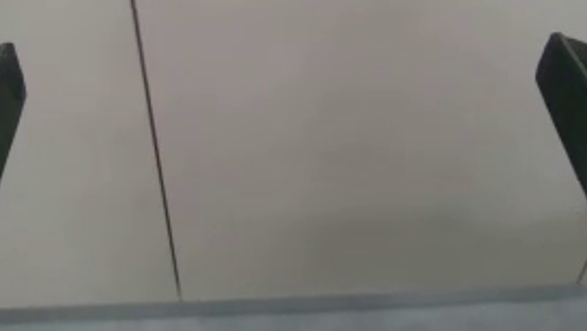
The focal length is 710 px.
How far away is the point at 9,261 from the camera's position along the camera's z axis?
26.47 inches

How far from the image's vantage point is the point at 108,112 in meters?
0.53

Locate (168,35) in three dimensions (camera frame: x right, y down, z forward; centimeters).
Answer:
(-8.7, -9.0, 47.3)

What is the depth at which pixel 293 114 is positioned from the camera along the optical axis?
0.55 meters

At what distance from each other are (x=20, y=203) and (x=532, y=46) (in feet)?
1.43

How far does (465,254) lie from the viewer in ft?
2.34

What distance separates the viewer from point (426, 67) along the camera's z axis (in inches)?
20.36

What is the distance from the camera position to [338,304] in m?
0.89

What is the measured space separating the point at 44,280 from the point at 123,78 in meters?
0.30

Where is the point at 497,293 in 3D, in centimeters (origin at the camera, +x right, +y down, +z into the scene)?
(24.2, 15.1, 89.0)

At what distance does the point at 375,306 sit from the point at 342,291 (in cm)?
15.0

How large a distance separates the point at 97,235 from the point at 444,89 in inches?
13.30

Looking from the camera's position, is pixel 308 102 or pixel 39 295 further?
pixel 39 295

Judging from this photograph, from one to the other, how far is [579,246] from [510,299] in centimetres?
19.9

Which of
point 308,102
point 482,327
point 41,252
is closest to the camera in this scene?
point 308,102

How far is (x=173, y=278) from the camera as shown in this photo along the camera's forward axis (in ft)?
2.35

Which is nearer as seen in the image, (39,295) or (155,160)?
(155,160)

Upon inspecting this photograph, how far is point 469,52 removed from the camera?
51.0cm

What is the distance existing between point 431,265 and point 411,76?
0.27 metres

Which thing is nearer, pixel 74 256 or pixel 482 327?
pixel 74 256

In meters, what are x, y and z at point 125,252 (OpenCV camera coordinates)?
(-0.163, 0.082, 0.673)

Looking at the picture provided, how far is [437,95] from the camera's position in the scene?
540 mm

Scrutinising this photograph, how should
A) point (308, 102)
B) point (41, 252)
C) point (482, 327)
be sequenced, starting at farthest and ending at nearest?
point (482, 327) → point (41, 252) → point (308, 102)
